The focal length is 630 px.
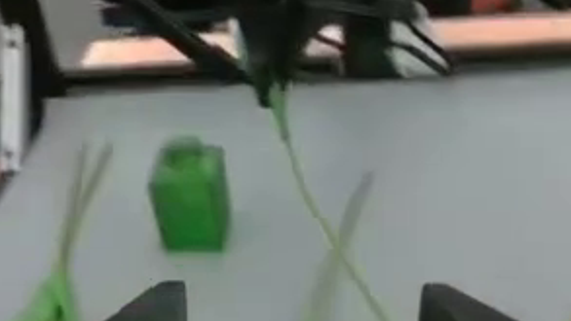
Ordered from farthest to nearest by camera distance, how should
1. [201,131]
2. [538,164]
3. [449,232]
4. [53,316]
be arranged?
1. [201,131]
2. [538,164]
3. [449,232]
4. [53,316]

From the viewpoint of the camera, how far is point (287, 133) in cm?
62.5

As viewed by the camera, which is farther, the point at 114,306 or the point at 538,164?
the point at 538,164

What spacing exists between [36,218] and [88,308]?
13.2cm

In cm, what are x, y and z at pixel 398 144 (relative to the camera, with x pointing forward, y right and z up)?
(60.5, 10.5, 1.4)

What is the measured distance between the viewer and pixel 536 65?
70.5cm

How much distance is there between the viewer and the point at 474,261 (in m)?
0.477

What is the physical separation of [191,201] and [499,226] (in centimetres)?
24.3

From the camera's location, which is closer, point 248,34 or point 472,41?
point 248,34

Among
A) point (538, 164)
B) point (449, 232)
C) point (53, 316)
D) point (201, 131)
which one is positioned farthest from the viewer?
point (201, 131)

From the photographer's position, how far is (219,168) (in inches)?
19.37

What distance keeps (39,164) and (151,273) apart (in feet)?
0.699

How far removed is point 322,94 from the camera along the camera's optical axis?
691mm

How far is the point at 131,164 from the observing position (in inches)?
24.09

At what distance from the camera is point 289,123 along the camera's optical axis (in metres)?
0.650

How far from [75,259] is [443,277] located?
0.291 meters

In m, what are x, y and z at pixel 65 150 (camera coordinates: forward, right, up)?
(0.639, -0.227, 0.010)

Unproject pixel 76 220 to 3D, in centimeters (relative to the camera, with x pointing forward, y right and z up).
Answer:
(54.6, -18.5, -5.3)

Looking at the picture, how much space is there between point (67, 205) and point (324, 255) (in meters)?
0.244

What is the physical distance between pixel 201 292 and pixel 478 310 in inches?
15.53

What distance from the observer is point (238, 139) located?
63.3cm

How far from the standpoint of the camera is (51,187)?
1.929 ft

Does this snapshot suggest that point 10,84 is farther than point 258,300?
Yes
